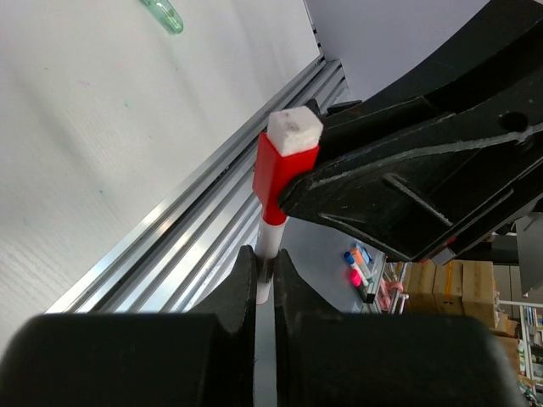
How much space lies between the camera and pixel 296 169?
9.3 centimetres

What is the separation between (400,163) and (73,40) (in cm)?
30.1

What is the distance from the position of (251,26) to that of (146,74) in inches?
9.10

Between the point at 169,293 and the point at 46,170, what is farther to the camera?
the point at 169,293

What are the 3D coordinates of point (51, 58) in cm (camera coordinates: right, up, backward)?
(-17.9, 12.0, -26.5)

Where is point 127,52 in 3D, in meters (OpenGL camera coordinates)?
(-0.143, 0.151, -0.322)

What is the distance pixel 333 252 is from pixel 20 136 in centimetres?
55.9

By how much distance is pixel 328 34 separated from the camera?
75.0cm

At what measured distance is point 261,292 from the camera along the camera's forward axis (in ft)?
0.465

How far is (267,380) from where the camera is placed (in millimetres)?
463

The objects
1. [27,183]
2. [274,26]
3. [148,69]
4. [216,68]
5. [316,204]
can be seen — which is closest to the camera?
[316,204]

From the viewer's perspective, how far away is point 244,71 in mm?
477

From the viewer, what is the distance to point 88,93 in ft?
0.944

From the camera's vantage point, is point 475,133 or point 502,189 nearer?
point 475,133

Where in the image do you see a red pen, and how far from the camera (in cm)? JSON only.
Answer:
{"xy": [271, 242], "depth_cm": 12.0}

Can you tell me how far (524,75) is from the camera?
0.412ft

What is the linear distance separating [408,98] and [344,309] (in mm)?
83

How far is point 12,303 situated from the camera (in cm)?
23.6
